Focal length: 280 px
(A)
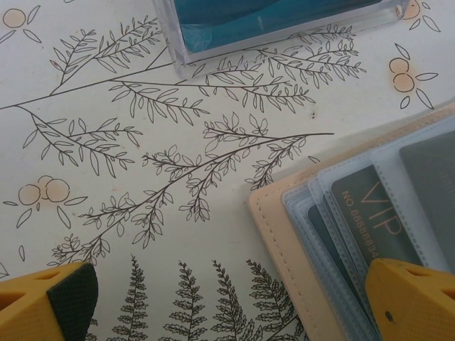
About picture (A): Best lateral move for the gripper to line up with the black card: right.
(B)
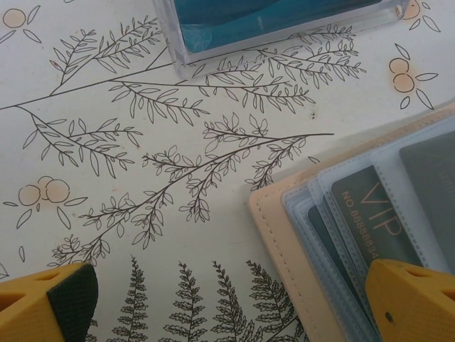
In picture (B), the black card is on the right.
